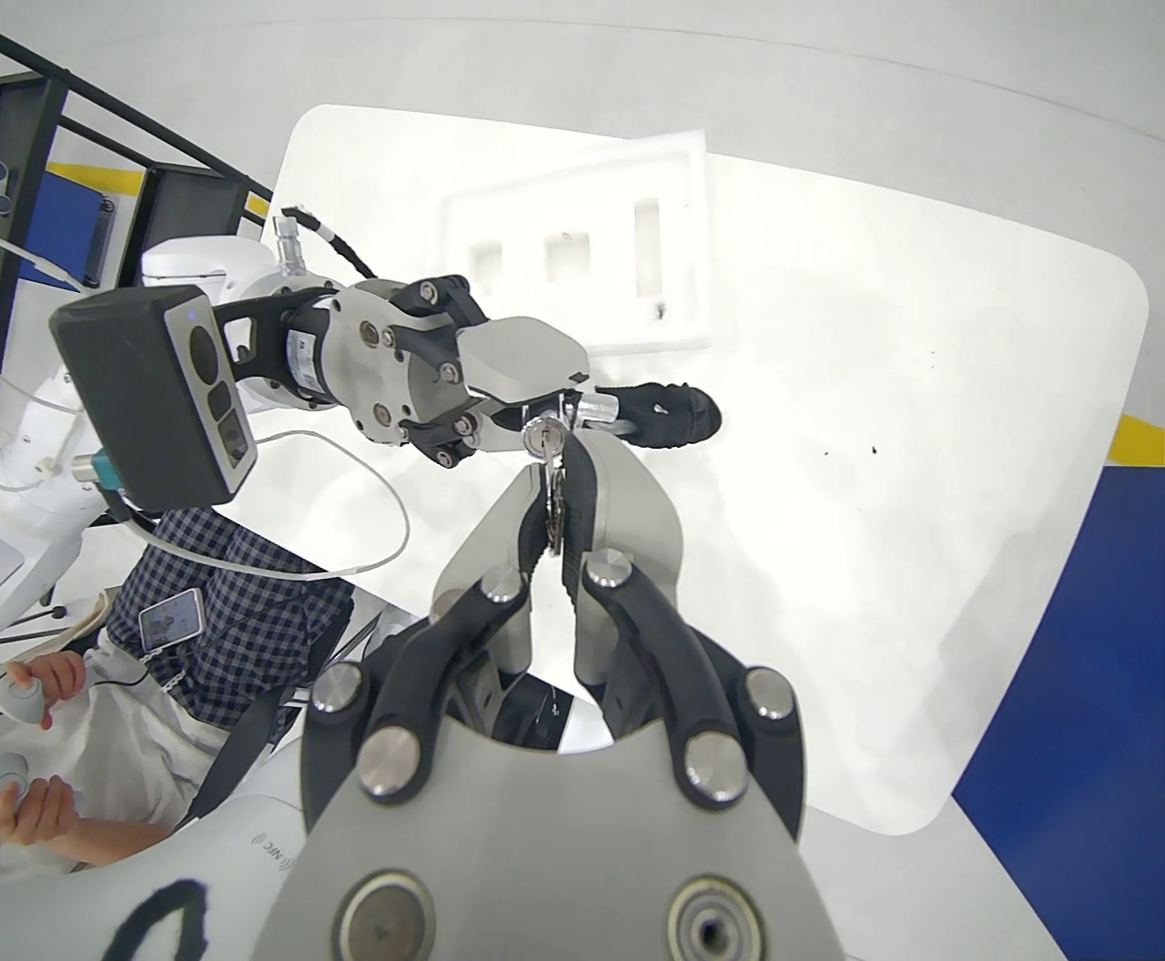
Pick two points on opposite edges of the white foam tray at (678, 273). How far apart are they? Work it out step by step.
True size ≈ 30.0 cm
Edge pixels: (437, 260), (708, 239)
Size in pixels = √((708 - 437)² + (260 - 239)²) = 272 px
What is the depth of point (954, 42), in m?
0.877
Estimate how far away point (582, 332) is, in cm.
45.5
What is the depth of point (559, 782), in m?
0.057
